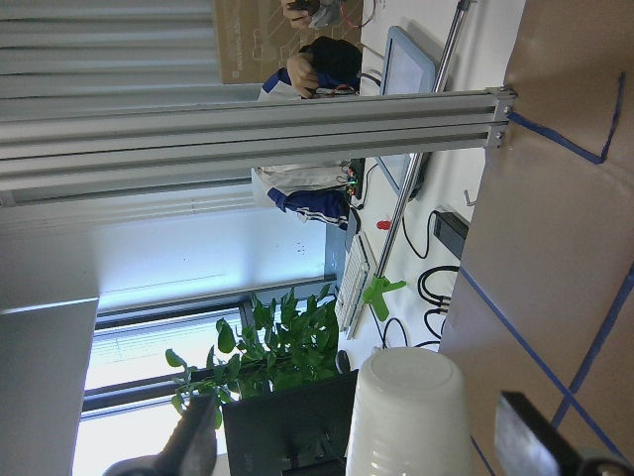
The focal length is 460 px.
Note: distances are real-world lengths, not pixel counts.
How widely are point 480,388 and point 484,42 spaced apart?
0.512 metres

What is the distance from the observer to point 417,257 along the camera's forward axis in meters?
0.990

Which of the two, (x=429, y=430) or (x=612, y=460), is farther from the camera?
(x=429, y=430)

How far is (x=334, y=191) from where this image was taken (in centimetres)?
163.1

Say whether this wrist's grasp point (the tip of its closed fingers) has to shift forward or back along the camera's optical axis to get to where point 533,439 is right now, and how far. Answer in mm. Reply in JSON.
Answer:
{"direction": "back", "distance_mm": 41}

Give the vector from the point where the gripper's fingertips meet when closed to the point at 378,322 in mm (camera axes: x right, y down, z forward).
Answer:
(154, 178, 1121)

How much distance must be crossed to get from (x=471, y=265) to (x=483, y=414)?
22.3 centimetres

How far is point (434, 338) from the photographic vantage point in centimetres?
96.5

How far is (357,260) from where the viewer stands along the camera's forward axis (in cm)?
129.6

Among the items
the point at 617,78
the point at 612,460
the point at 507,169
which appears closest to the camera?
the point at 612,460

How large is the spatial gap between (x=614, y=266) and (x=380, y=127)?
0.263m

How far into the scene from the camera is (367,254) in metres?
1.248

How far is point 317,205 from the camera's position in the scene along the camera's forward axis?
5.364 ft

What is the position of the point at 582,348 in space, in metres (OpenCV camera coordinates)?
(0.275, 0.115, 0.479)

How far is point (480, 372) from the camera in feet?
2.211

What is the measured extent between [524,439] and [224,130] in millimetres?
397

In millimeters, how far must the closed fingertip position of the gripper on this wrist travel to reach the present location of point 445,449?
34

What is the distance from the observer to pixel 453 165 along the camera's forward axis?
811 mm

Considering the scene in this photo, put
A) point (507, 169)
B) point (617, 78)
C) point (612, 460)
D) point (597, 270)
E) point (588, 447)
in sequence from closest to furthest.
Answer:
1. point (612, 460)
2. point (617, 78)
3. point (597, 270)
4. point (588, 447)
5. point (507, 169)

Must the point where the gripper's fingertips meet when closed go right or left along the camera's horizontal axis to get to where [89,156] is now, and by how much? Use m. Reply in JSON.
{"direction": "left", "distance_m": 0.225}

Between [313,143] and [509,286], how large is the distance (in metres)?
0.311

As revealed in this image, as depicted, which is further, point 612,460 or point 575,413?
point 575,413

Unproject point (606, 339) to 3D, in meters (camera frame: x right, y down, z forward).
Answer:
(0.281, 0.099, 0.448)

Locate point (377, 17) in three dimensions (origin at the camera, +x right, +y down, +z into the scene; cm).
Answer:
(13.2, -49.7, 103.7)

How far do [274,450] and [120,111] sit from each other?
0.928 metres

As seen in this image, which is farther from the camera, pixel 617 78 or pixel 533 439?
pixel 617 78

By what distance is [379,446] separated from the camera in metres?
0.158
